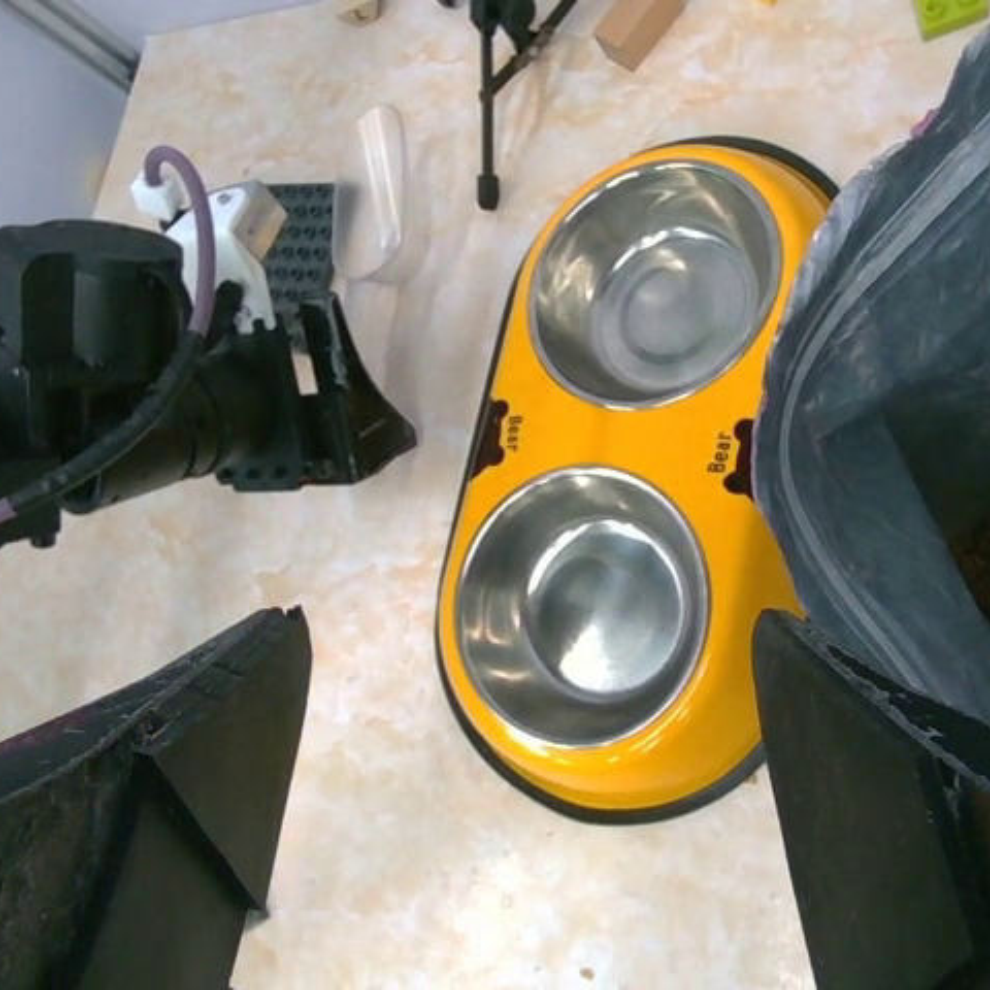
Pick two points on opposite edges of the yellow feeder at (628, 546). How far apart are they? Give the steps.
Actual size: about 36.4 cm
Opposite edges: (567, 813), (722, 138)
Size in pixels = sqrt((722 - 567)^2 + (813 - 138)^2) = 693 px
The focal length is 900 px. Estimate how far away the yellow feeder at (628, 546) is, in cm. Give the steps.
Depth = focal length * actual size / size in pixels = 900 * 36.4 / 693 = 47.3 cm
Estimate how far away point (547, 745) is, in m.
0.43
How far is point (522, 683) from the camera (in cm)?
46.8
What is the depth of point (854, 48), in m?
0.49
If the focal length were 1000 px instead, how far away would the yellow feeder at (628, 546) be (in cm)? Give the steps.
Depth = focal length * actual size / size in pixels = 1000 * 36.4 / 693 = 52.5 cm
